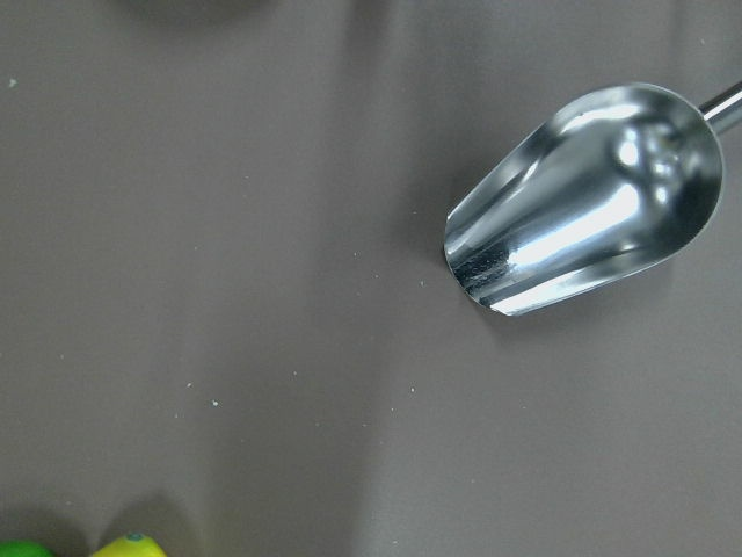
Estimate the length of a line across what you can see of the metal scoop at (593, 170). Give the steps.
Actual span ~ 9.5 cm
Endpoints: (568, 105), (633, 272)
Span in the image = sqrt((633 - 568)**2 + (272 - 105)**2) = 179 px
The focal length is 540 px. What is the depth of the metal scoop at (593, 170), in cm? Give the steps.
Distance from the camera = focal length * actual span / span in the image = 540 * 9.5 / 179 = 28.7 cm
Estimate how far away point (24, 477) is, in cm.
32.4
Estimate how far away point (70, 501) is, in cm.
32.0
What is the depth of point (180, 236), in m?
0.33
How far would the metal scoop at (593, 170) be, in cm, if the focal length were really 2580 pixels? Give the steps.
Distance from the camera = focal length * actual span / span in the image = 2580 * 9.5 / 179 = 136.9 cm
